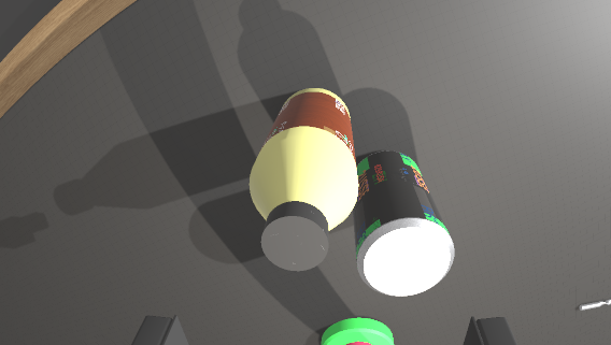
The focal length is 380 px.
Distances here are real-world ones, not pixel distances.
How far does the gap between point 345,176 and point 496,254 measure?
0.27 m

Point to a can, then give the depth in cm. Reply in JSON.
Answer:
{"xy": [398, 227], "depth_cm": 22.6}

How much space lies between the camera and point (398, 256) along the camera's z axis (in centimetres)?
23.4

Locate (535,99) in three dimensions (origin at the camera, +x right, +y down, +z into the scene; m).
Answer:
(0.209, -0.069, 0.301)

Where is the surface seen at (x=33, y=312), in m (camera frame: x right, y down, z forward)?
(-0.448, 0.219, 0.484)

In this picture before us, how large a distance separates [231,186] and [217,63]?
11.6cm

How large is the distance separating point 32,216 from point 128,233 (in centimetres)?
15.0

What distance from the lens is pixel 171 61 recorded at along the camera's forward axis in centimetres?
31.3

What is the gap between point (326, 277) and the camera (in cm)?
39.9

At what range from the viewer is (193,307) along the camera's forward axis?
435mm

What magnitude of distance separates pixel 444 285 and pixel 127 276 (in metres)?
0.38

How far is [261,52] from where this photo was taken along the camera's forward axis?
30.6 centimetres

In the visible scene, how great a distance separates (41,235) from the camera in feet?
1.35

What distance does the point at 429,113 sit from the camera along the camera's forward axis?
0.32 m

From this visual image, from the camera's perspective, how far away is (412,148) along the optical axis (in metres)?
0.33

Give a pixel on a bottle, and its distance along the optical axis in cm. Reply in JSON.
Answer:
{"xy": [304, 178], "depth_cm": 18.5}
